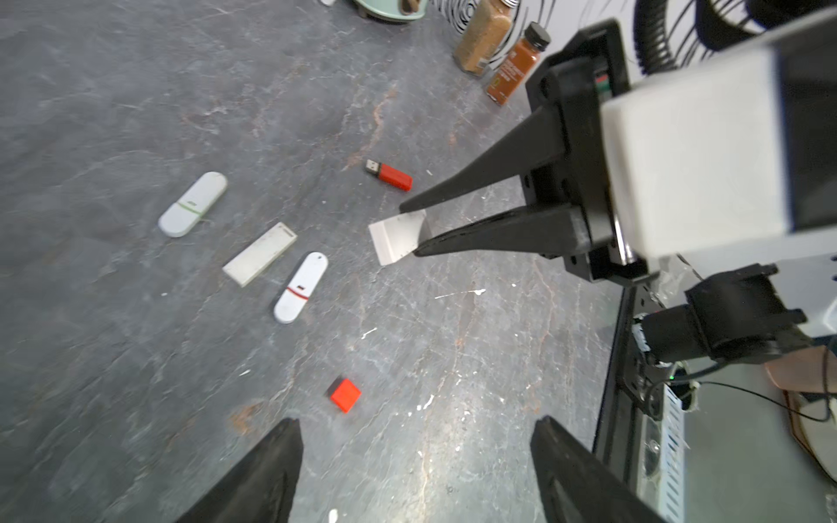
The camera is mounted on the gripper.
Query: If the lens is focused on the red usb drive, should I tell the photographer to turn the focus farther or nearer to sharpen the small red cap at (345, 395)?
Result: nearer
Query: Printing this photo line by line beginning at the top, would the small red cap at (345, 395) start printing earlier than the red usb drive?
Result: no
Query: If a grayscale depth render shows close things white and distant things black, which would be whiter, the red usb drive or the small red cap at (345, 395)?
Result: the small red cap
